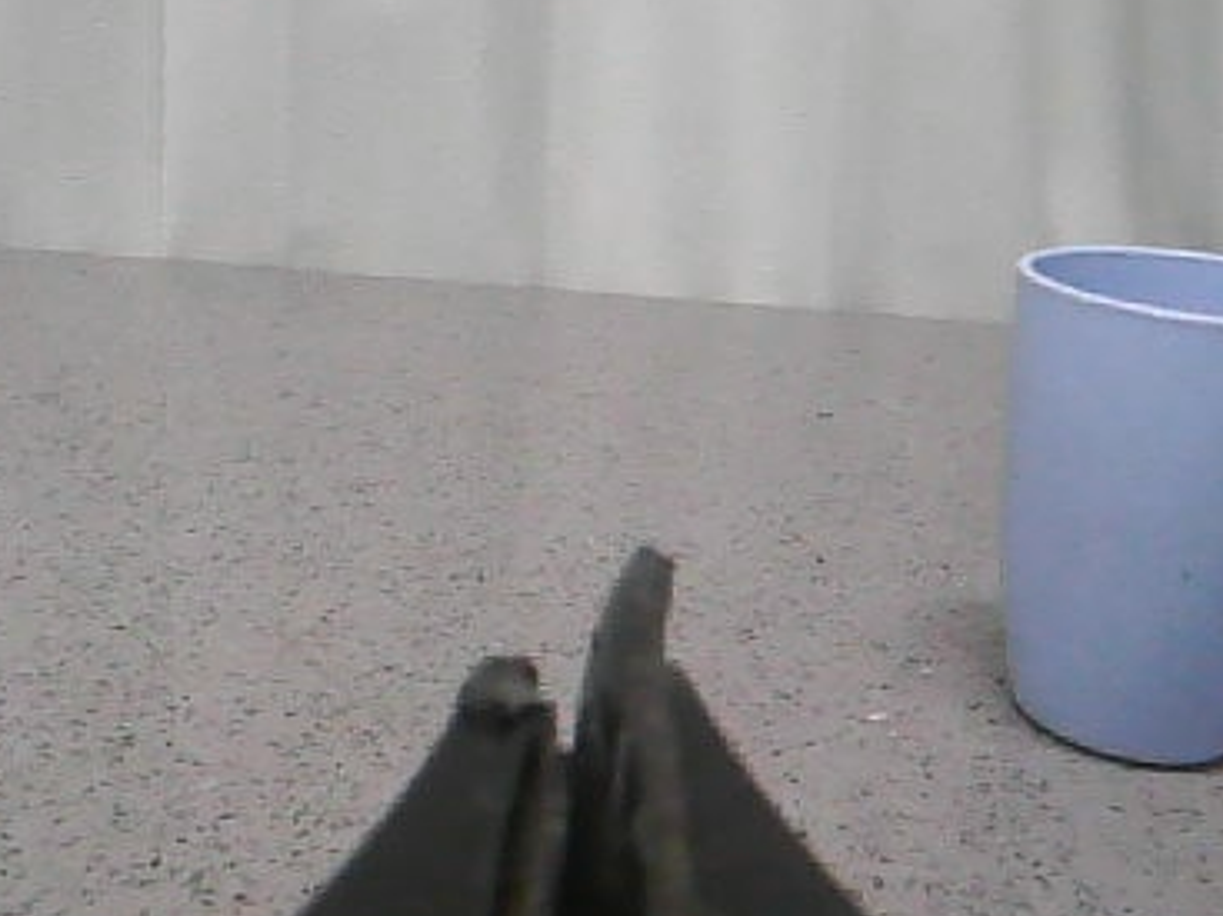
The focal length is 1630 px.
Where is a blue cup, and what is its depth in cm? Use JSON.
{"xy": [1198, 388], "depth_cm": 33.2}
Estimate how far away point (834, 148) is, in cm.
77.1
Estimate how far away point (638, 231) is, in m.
0.787
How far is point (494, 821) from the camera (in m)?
0.094
